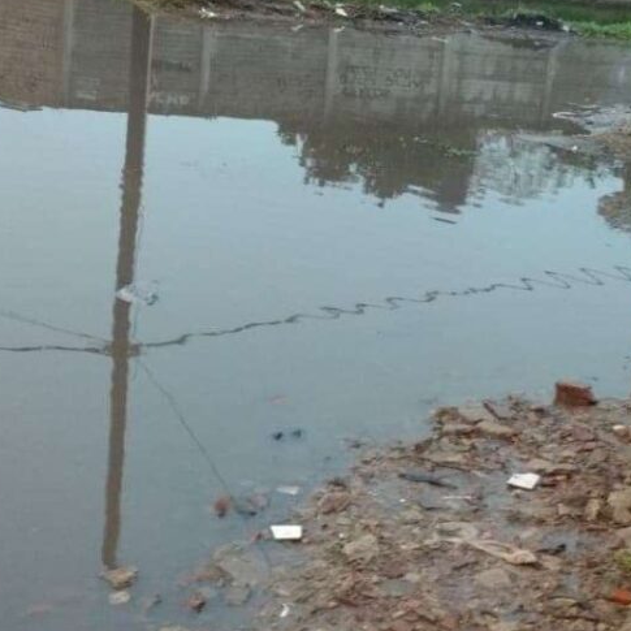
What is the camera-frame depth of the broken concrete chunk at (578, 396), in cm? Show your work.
Edges: (553, 396), (597, 400)
Physical size parallel to the image plane ≈ 16.6 cm
Apparent size = √((597 - 553)² + (400 - 396)²) = 44 px
Focal length ≈ 1190 px
Distance = focal length × physical size / apparent size = 1190 × 16.6 / 44 = 449.0 cm
